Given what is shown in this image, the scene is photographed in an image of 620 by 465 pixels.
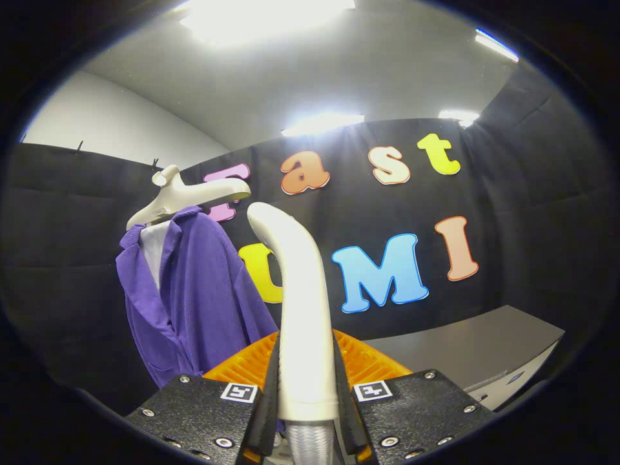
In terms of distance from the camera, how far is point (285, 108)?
2.43 metres

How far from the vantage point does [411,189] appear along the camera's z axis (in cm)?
82.4

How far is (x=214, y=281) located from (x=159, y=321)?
0.16 m

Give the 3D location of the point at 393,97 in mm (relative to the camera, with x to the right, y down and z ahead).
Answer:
(1152, -2136, 2166)

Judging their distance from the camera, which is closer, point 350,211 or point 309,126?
point 350,211

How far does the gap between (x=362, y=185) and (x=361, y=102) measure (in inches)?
94.67

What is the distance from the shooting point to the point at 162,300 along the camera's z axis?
30.5 cm

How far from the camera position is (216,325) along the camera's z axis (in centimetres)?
29.7

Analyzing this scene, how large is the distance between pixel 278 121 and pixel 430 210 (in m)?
2.82

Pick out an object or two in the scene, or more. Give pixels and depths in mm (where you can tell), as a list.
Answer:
- cream hanger (179, 197)
- purple garment (195, 303): 300 mm
- ribbed grey hose (309, 445)
- grey table (466, 352)
- garment steamer (301, 290)

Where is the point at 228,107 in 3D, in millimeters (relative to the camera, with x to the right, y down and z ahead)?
(-1050, -1893, 2157)

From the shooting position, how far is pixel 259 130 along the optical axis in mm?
2911

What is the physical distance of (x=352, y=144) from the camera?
93.8 cm

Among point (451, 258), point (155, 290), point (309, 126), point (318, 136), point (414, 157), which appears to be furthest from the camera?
point (309, 126)

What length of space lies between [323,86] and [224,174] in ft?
6.76

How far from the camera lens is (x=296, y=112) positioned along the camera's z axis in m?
2.56

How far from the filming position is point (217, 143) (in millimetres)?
2913

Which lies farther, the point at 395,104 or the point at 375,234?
the point at 395,104
